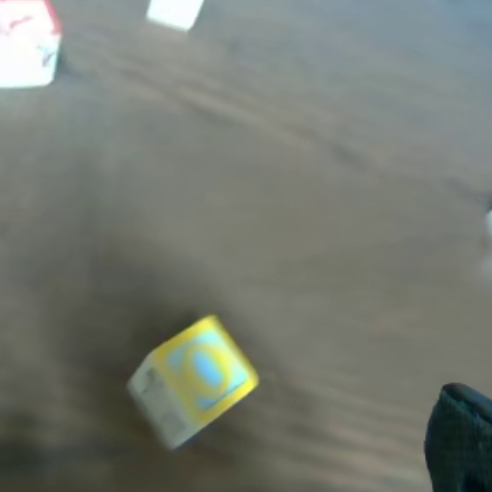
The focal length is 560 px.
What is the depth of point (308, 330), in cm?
25.2
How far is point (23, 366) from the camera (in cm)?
20.6
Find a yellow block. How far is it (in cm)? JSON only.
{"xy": [192, 381], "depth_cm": 18.9}
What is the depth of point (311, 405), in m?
0.232
